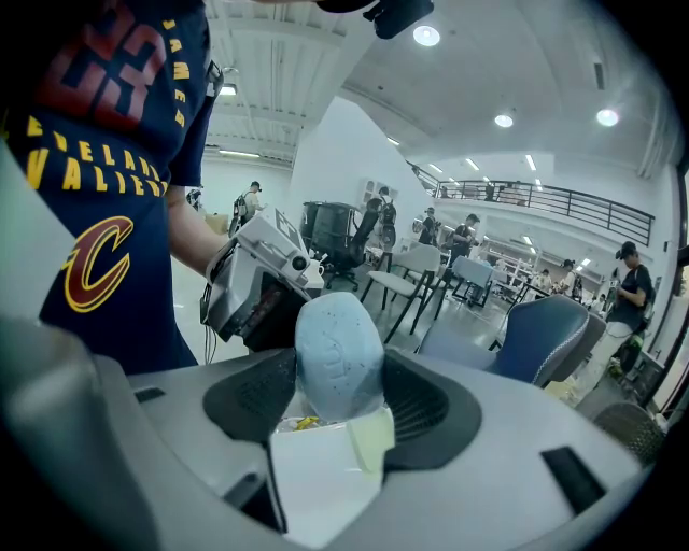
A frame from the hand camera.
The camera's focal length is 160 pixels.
Could you tell me how far apart the surface at (353, 278) and the soap near (337, 362) really are in millimetres? A rough figure will do.
2163 mm
camera distance: the surface at (360, 351) less than the surface at (215, 369)? (Y/N)
N
what depth is the soap near (337, 362) at
[millimetres] A rough figure will do.
85 mm
Between the surface at (312, 390) and the surface at (416, 294), what's closest to the camera?
The surface at (312, 390)
